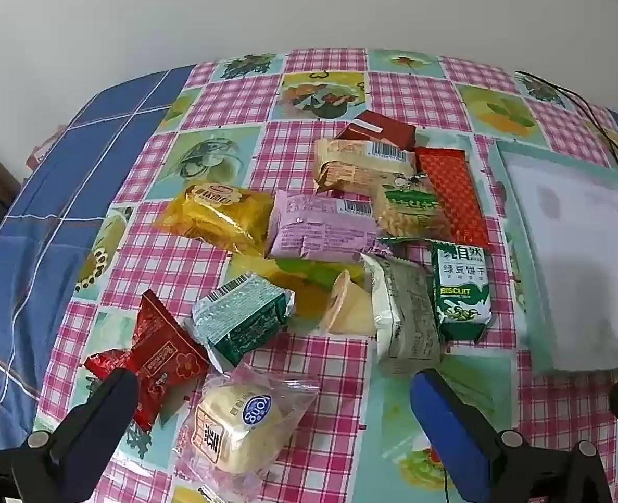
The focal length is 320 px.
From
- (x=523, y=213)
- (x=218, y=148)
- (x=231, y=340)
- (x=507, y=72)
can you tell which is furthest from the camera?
(x=507, y=72)

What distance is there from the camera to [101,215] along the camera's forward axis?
32.1 centimetres

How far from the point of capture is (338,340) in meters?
0.22

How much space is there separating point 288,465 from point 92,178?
0.42 meters

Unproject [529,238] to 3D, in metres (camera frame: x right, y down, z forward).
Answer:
(0.208, -0.016, 0.249)

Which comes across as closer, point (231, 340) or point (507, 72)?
point (231, 340)

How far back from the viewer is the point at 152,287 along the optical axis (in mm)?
260

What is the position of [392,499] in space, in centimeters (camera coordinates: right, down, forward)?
(5.9, 15.4, 15.4)

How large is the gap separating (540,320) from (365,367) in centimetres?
13.8

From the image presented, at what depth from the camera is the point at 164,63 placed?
1.675 feet

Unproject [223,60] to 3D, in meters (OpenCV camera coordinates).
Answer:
(-0.141, -0.343, 0.481)

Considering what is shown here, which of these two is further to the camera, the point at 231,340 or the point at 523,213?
the point at 523,213

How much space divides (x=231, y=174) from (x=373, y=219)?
0.16m

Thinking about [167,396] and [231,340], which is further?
[167,396]

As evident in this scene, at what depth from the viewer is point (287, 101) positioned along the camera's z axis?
0.38 meters

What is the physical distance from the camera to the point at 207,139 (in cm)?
36.3

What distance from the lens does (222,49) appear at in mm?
480

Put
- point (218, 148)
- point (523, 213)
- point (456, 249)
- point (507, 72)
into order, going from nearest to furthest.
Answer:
point (456, 249) < point (523, 213) < point (218, 148) < point (507, 72)

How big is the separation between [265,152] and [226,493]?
1.042ft

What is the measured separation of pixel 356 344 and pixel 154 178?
0.951 feet

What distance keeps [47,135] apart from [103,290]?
2.693 ft

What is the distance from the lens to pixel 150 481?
0.551 feet

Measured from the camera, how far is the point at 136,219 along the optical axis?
307 mm
